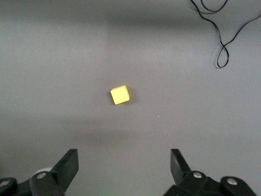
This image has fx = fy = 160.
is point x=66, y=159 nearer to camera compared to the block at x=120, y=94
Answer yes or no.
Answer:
Yes
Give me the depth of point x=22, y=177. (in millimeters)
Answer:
629 mm
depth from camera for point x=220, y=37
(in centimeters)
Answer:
53.7 cm
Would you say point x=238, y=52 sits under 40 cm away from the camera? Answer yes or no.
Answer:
No
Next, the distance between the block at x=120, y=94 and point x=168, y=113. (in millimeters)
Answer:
192 mm
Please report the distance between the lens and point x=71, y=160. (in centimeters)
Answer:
13.6 cm
